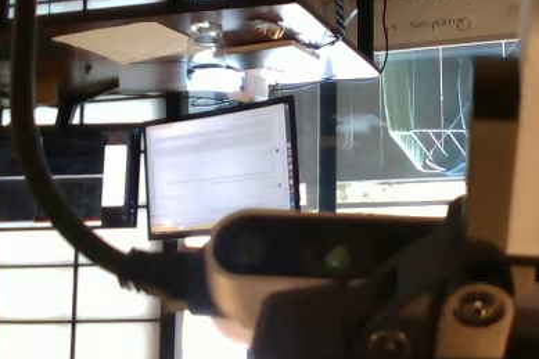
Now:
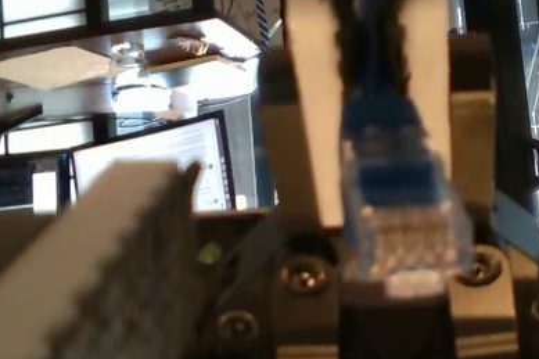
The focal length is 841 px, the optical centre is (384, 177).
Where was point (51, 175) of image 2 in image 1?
[123, 148]
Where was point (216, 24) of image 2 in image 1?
[295, 9]
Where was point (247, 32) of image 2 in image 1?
[324, 19]
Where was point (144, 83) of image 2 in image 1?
[220, 64]
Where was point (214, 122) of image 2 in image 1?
[283, 107]
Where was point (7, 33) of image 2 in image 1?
[90, 6]
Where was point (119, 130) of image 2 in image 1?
[191, 109]
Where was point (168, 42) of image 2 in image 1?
[246, 24]
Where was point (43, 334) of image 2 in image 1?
on the gripper
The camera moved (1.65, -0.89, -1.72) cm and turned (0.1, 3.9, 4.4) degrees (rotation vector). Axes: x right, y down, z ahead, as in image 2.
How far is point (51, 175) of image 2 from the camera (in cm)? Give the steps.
Same point in image 1: (123, 148)
Lens distortion: small
Without the rotation = (123, 148) rotated by (-0.1, -3.9, -4.4) degrees = (57, 172)
Disparity in x = 57 - 51 = 6 px, too small to triangulate
Depth by eye: about 224.7 cm
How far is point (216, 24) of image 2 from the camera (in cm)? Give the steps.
Same point in image 1: (295, 9)
Lens distortion: small
Without the rotation = (295, 9) rotated by (-0.1, -3.9, -4.4) degrees = (224, 18)
Disparity in x = 224 - 216 = 8 px, too small to triangulate
Depth by eye: about 173.1 cm
